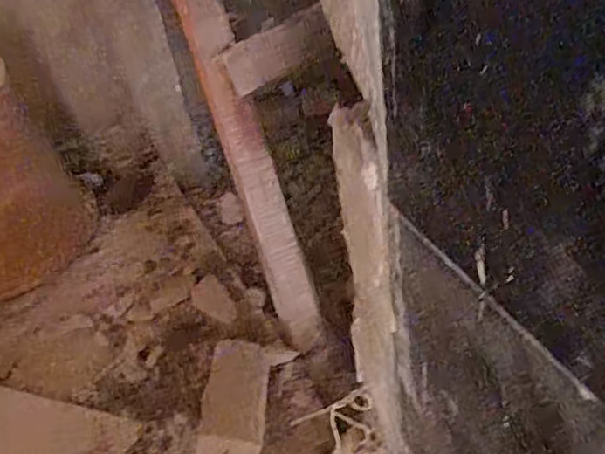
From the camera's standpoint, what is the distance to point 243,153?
2.707ft

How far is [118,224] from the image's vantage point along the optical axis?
3.724ft

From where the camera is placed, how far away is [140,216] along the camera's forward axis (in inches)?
45.00

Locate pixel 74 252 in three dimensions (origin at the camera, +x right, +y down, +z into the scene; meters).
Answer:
(-0.437, 0.049, 1.104)

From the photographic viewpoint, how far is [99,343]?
2.998 ft

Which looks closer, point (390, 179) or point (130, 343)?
point (390, 179)

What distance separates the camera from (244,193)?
2.826 ft

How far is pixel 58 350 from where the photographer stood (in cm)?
92.5

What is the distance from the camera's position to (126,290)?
3.351 feet

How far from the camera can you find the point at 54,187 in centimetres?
123.2

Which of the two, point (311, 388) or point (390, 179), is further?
point (311, 388)

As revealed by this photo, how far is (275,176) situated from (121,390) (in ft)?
1.234

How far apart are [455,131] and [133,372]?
67.4 cm

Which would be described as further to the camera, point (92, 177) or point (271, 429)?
point (92, 177)

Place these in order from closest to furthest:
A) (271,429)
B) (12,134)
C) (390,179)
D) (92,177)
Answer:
1. (390,179)
2. (271,429)
3. (12,134)
4. (92,177)

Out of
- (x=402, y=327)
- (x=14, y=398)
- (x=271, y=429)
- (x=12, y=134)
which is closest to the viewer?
(x=402, y=327)

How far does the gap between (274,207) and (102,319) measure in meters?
0.351

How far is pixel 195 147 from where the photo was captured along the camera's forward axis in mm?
1281

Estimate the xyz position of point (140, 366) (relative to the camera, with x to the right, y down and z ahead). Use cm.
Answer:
(-24.1, 20.7, 85.3)

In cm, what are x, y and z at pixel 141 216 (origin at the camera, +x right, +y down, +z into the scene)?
(-31.9, -2.2, 114.2)

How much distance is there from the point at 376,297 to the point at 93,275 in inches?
28.94

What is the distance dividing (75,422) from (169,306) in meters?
0.221

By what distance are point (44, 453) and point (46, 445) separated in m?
0.011
